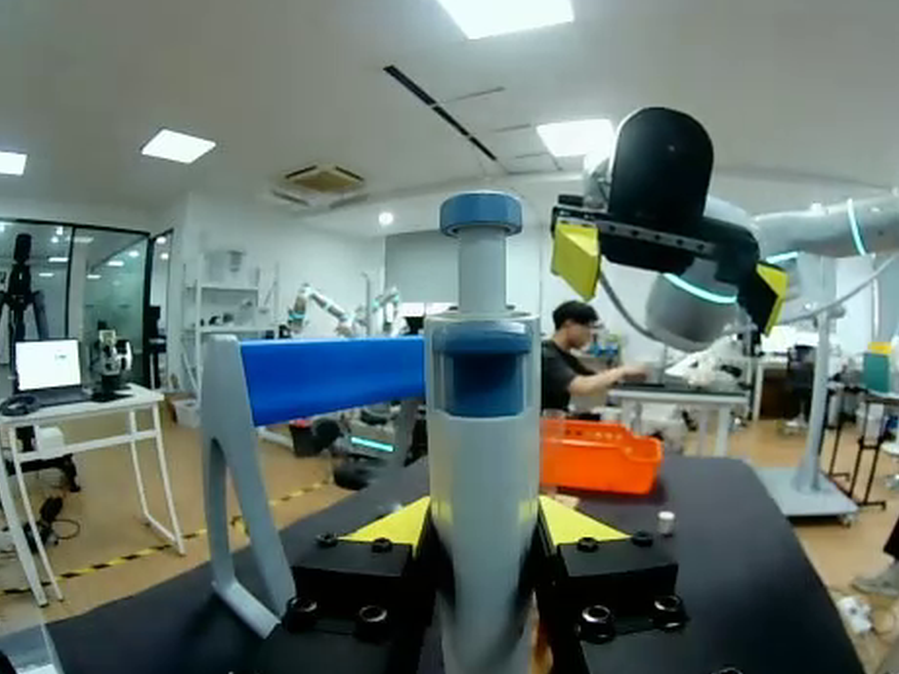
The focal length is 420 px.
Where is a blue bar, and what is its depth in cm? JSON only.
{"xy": [294, 376], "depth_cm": 32.1}
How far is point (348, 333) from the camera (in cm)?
297.0
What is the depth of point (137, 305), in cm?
423.8
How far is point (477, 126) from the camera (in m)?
2.988
